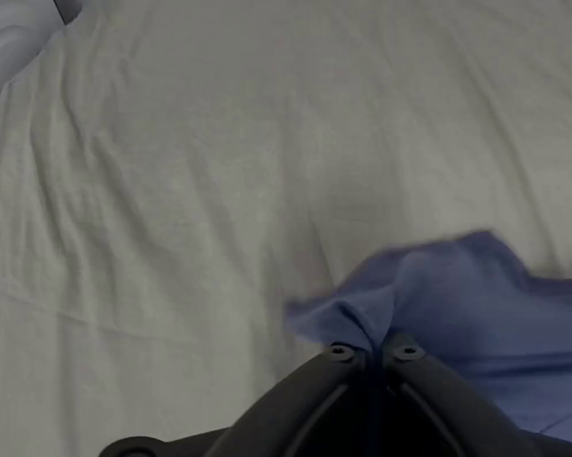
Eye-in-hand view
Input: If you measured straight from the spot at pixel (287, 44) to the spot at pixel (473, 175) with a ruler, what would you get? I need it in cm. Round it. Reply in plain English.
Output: Straight line: 30 cm.
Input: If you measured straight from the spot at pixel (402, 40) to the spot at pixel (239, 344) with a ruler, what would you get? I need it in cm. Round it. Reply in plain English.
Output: Straight line: 40 cm.
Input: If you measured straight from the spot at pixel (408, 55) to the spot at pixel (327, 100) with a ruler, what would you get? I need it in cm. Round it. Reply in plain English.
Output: Straight line: 13 cm.
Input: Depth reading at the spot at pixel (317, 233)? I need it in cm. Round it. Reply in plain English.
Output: 26 cm or so.
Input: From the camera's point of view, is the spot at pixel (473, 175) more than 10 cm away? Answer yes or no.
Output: yes
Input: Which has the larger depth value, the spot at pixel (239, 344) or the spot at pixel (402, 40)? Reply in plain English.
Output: My answer is the spot at pixel (402, 40).
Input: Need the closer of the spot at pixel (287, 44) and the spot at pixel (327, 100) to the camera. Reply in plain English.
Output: The spot at pixel (327, 100) is closest.
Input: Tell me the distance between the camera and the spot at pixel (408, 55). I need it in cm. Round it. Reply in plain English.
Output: 34 cm or so.
